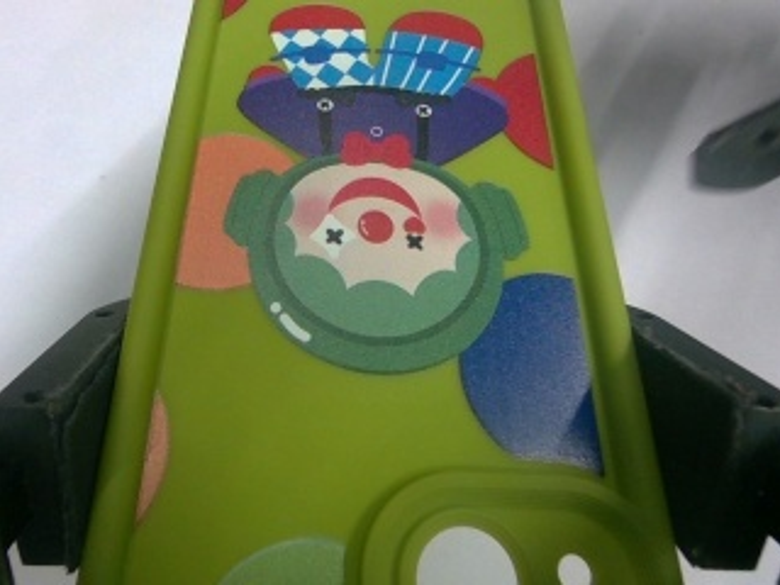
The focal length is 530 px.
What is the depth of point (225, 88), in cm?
8.9
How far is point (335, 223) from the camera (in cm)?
7.9
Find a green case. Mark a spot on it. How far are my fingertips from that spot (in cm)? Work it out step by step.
Where the fingertips would meet: pixel (361, 327), depth ≈ 11.4 cm
Green case: pixel (379, 430), depth ≈ 6.8 cm
Forward = object depth - fingertip depth = 6.8 - 11.4 = -4.6 cm
Right of the fingertips ≈ -0.2 cm
Down from the fingertips ≈ 1.0 cm
Straight-line distance = √(forward² + right² + down²) = √((-4.6)² + (-0.2)² + 1.0²) = 4.7 cm
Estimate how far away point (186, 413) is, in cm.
6.9
